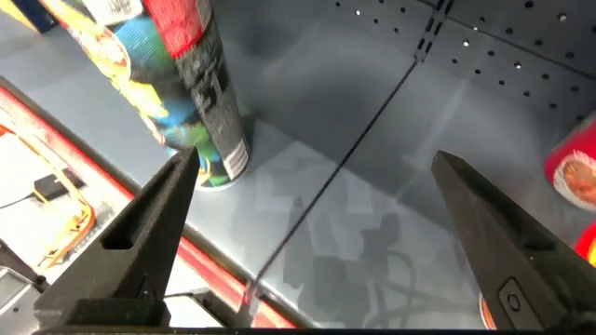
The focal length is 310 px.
How far off is the spot at (247,252) from whoever took this picture? I need it in centimeters. Roughly is fine. Answer: About 25 cm from the camera.
Less than 12 cm between the lens and the spot at (413,193)? Answer: no
Guess how far the spot at (489,247) is from the lens. I need it in centimeters. Roughly is fine. Answer: It's about 9 cm away.
Please tell me the depth of the spot at (319,33) as seen from the camera. I need it in centimeters. Roughly is fine. Answer: About 37 cm from the camera.
If you measured straight from the spot at (178,17) to the spot at (319,33) with a ruler, what would you get? I need it in centimeters. Roughly is fine. Answer: Around 27 cm.
Tell me: the spot at (178,17) or the spot at (113,139), which is nearer the camera? Answer: Looks like the spot at (178,17).
what depth is the spot at (309,79) at
I need it in centimeters. Roughly is fine. Answer: Roughly 34 cm.
How far apart, point to point, are the spot at (413,193) and the spot at (247,252)? I need it in centimeters. Roughly is fine. Answer: Roughly 16 cm.
